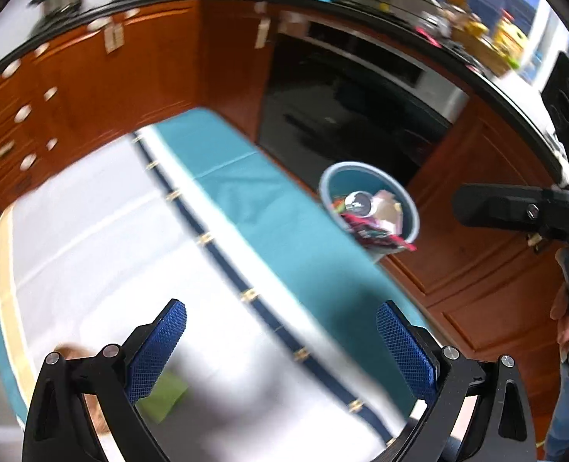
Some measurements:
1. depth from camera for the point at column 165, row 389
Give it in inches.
6.8in
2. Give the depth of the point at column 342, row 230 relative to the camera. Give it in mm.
340mm
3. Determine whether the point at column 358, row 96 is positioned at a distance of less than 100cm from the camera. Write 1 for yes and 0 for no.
1
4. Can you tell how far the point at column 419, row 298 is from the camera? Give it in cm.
75.0cm
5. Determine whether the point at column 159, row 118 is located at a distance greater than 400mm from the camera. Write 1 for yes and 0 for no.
1
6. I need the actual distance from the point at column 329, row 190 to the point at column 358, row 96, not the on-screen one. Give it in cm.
28.4cm
